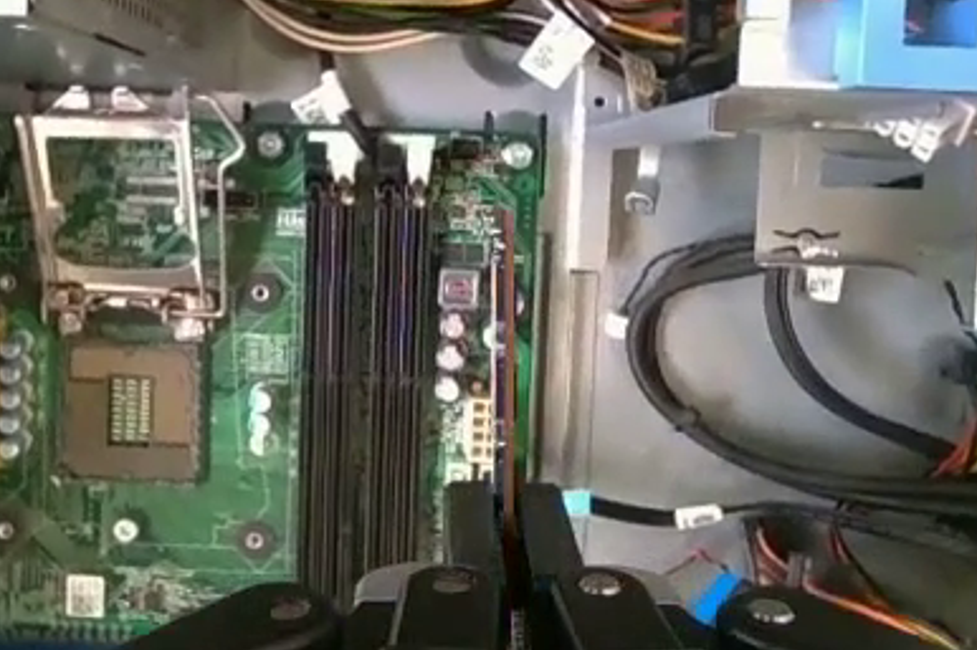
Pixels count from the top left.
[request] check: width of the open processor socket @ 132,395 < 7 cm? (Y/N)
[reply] Y.
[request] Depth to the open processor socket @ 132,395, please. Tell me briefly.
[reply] Depth: 29.4 cm.
